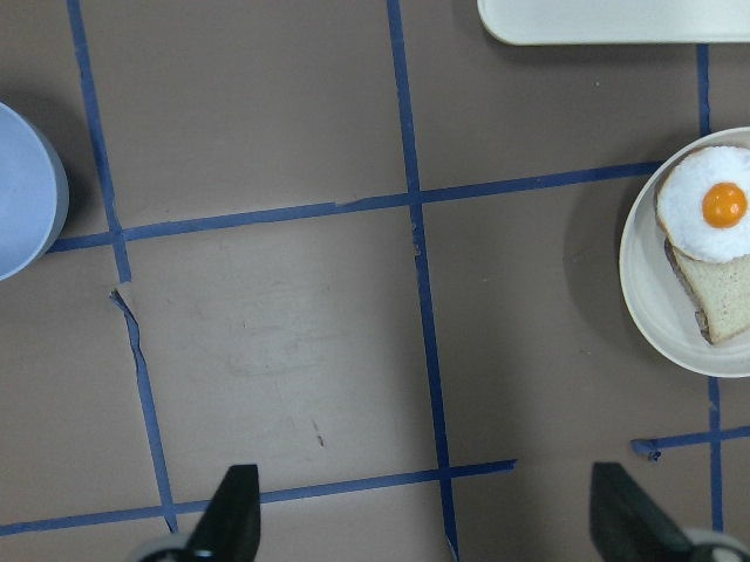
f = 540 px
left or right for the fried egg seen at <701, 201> right
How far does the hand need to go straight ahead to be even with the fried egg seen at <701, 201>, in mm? 271 mm
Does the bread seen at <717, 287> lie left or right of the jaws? right
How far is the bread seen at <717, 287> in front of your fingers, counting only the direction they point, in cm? 28.4 cm
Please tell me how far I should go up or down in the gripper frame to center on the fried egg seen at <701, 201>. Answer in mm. 90 mm up
